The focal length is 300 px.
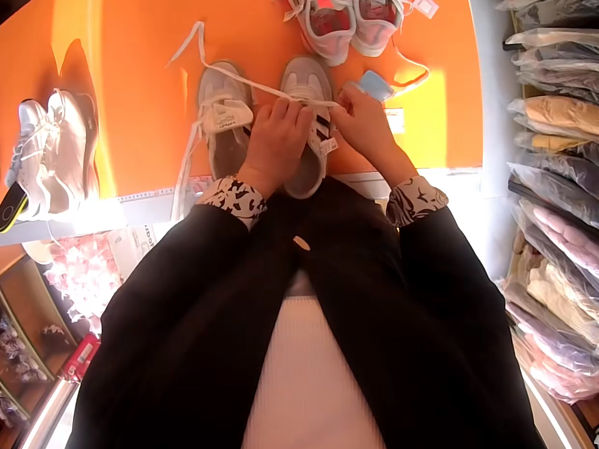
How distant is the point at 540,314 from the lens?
1077 mm

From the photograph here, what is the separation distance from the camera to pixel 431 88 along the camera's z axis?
0.494 m

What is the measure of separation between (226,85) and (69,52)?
1.341ft

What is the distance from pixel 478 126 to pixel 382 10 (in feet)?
0.989

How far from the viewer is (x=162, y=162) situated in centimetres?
52.1

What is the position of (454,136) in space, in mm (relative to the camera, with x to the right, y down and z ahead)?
(318, -180, 529)

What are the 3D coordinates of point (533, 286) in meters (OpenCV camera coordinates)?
(1.287, 0.331, 1.217)

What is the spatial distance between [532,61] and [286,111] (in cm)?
132.2

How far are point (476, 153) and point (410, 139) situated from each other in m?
0.162

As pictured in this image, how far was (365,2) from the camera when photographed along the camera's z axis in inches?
15.59

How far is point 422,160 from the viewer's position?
54.3cm

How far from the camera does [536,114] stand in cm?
97.0

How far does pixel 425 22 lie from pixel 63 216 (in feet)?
2.667

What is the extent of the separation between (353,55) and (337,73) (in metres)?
0.050

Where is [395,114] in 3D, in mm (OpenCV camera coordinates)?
(182, -205, 508)

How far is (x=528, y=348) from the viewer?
1.153 m

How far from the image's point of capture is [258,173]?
0.391 meters

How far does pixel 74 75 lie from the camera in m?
0.432
